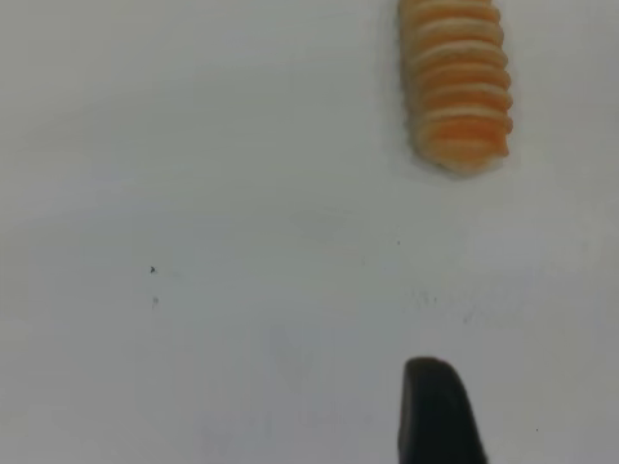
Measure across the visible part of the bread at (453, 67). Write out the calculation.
Real span: about 6.6 cm
Opposite edges: (402, 75), (507, 60)
Span in pixels = sqrt((507 - 402)^2 + (75 - 60)^2) = 106 px
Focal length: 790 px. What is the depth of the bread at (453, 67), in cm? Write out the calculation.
Depth = focal length * real span / span in pixels = 790 * 6.6 / 106 = 49.2 cm
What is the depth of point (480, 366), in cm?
45.6
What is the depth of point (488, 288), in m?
0.474
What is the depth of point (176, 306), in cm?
48.5
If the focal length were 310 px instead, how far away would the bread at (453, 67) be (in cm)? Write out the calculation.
Depth = focal length * real span / span in pixels = 310 * 6.6 / 106 = 19.3 cm
